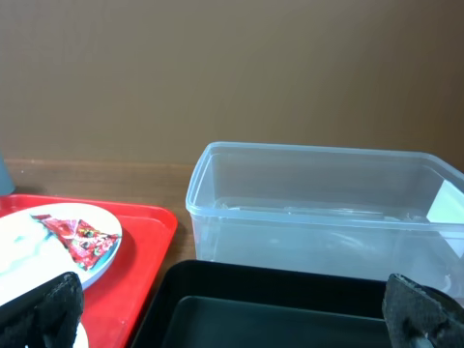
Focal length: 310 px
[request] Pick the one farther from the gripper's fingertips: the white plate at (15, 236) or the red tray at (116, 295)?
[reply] The white plate.
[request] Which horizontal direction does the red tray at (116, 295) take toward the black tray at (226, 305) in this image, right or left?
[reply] Right.
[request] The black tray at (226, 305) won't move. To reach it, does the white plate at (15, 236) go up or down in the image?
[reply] Down.
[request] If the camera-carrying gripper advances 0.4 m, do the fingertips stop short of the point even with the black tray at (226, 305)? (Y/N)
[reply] N.
